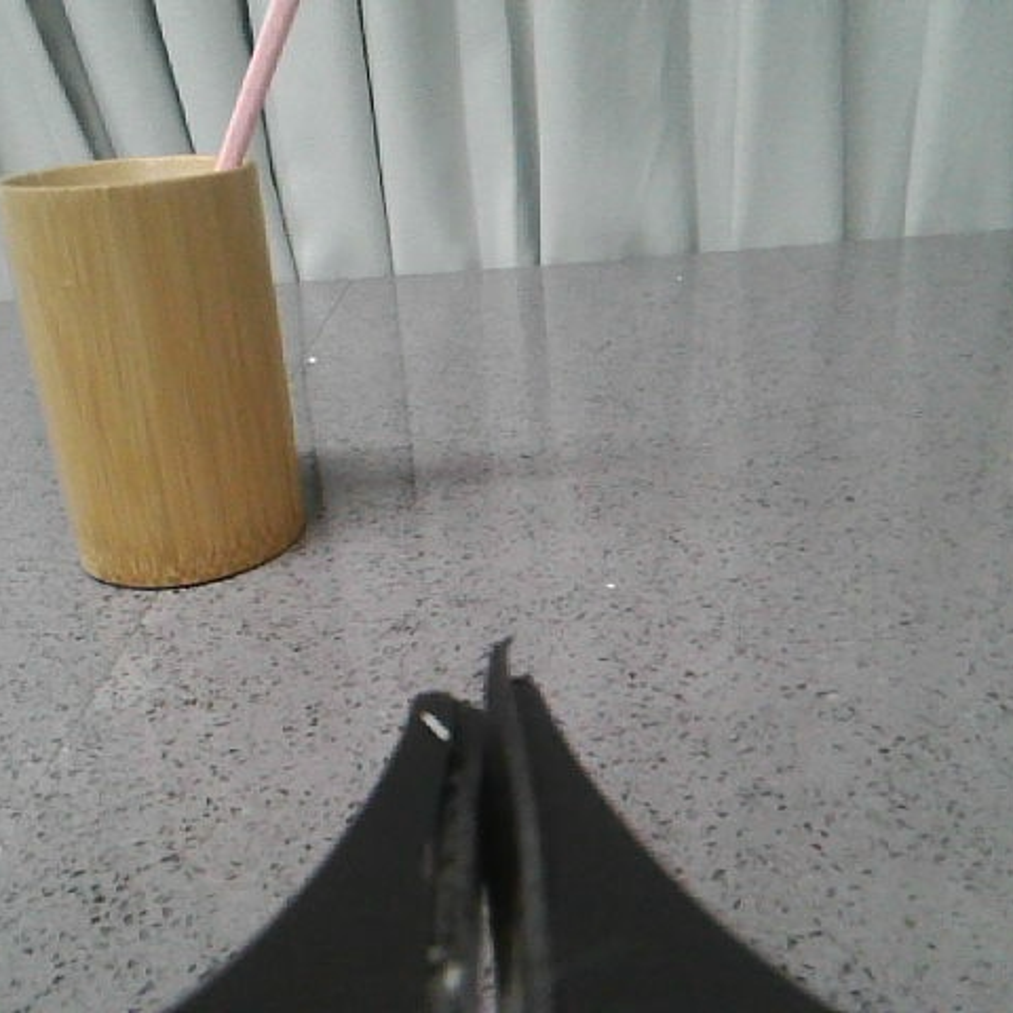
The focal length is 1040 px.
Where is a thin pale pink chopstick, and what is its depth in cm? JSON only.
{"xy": [256, 87], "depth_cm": 31.9}
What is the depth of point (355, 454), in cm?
44.8
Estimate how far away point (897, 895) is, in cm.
20.6
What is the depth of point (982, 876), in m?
0.209
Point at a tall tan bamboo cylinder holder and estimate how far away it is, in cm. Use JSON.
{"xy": [163, 368], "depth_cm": 31.9}
